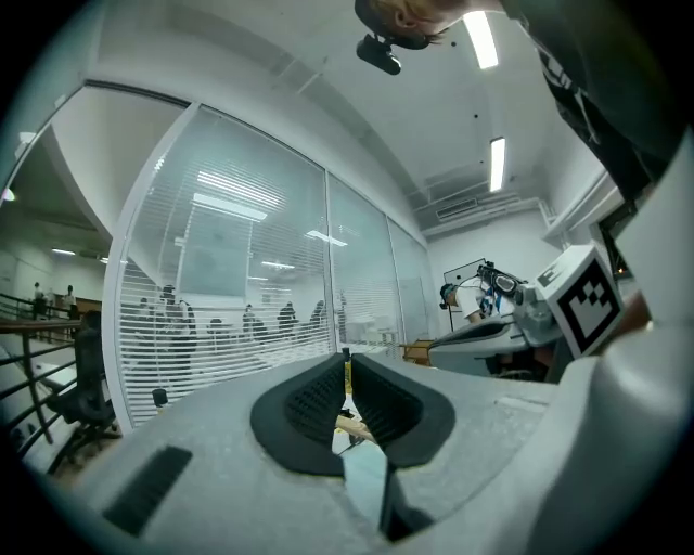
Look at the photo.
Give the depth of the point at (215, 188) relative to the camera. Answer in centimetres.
approx. 61.5 cm

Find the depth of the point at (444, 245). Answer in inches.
approx. 134.0 in

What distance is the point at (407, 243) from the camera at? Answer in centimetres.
approx. 248.9 cm

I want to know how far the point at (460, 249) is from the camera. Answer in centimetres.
approx. 315.6 cm

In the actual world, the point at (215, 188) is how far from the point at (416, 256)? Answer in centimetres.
approx. 285.7 cm

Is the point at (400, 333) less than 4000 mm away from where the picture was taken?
yes

